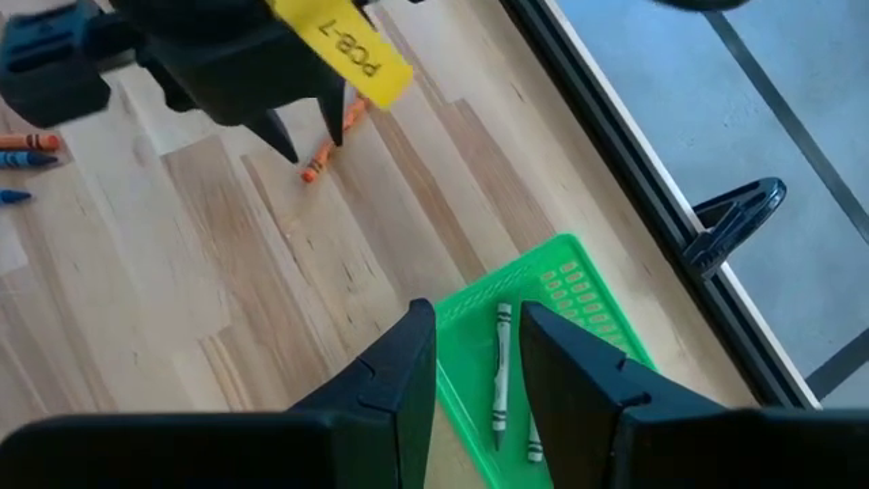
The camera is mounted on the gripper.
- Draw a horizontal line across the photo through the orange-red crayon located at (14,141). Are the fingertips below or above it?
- Below.
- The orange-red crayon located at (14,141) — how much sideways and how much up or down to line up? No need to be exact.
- Left: 269 mm / up: 21 mm.
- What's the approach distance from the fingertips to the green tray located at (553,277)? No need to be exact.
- About 163 mm.
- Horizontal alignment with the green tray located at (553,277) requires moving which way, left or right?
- Right.
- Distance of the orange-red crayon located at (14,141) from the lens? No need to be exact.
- About 263 mm.
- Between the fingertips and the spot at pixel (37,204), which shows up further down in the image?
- The fingertips.
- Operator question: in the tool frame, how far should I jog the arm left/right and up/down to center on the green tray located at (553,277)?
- Right: 61 mm / down: 64 mm.
